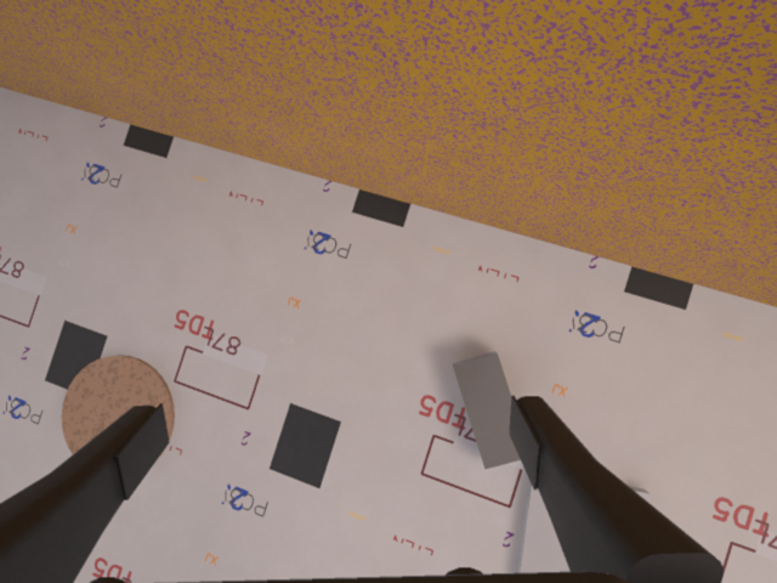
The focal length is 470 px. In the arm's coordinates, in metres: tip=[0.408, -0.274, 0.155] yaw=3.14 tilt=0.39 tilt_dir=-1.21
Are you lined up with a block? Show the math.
Block: at (487, 407)
Going straight down, the gripper lands at: (419, 351)
Gap right in the picture ≈ 0.042 m
Gap up in the picture ≈ -0.034 m
Picture right, in the arm's axes = (cos(yaw), sin(yaw)) = (cos(3.14), sin(3.14)) = (-1.000, 0.002)
Picture up, in the arm's axes = (-sin(yaw), cos(yaw)) = (-0.002, -1.000)
Move = gap right * picture right + gap up * picture up = 0.042 * (-1.000, 0.002) + (-0.034) * (-0.002, -1.000) = (-0.042, 0.034) m
New position = tip + move = (0.408, -0.274) + (-0.042, 0.034) = (0.366, -0.240) m
Distance to move = sqrt((-0.042)^2 + 0.034^2) = 0.054 m
Lined up (within 0.02 m)? 0.054 >= 0.02, so no
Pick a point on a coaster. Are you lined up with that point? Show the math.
Coaster: at (111, 397)
Going straight down, the gripper lands at: (419, 351)
Gap right in the picture ≈ -0.229 m
Gap up in the picture ≈ -0.030 m
Picture right, in the arm's axes = (cos(yaw), sin(yaw)) = (cos(3.14), sin(3.14)) = (-1.000, 0.002)
Picture up, in the arm's axes = (-sin(yaw), cos(yaw)) = (-0.002, -1.000)
Move = gap right * picture right + gap up * picture up = -0.229 * (-1.000, 0.002) + (-0.030) * (-0.002, -1.000) = (0.229, 0.030) m
New position = tip + move = (0.408, -0.274) + (0.229, 0.030) = (0.637, -0.244) m
Distance to move = sqrt(0.229^2 + 0.030^2) = 0.231 m
Lined up (within 0.02 m)? 0.231 >= 0.02, so no
